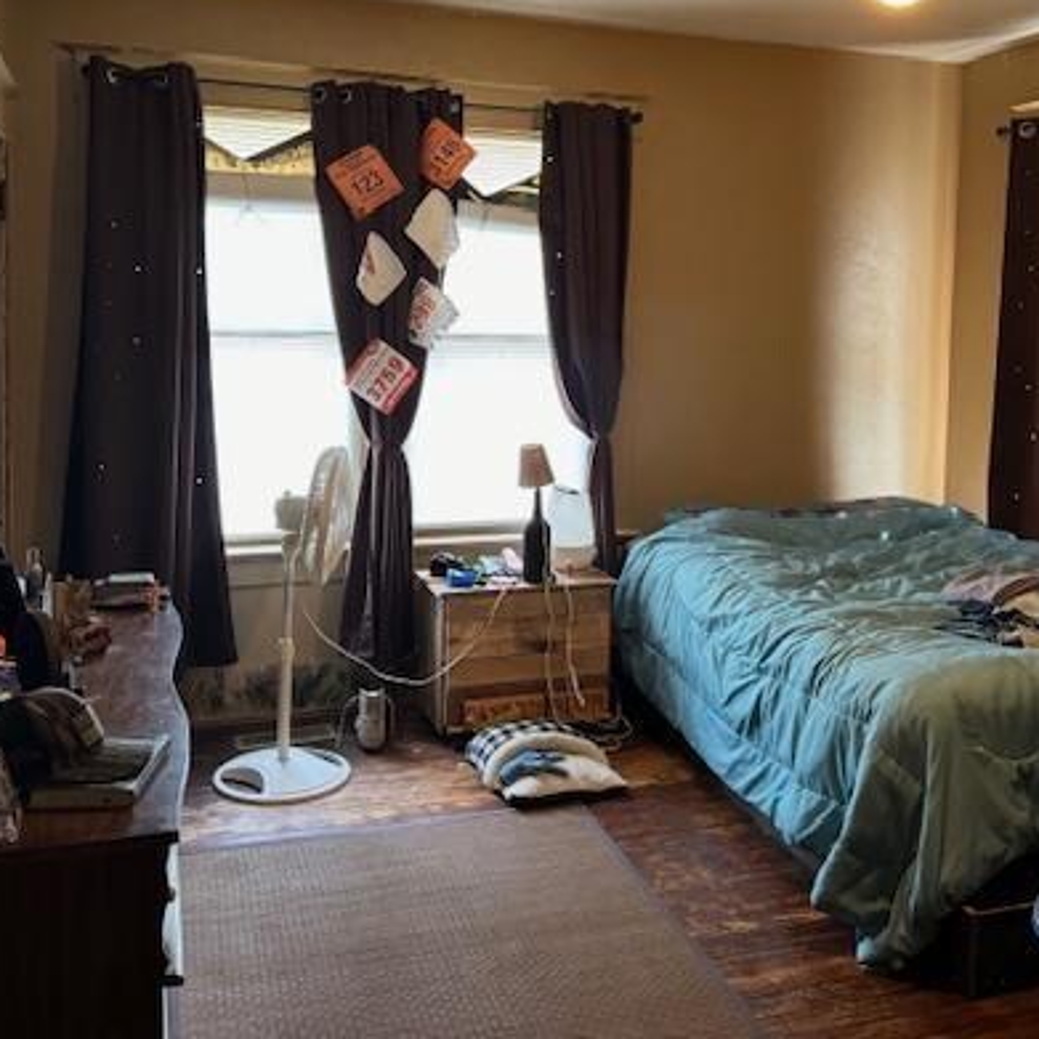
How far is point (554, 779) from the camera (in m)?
3.604
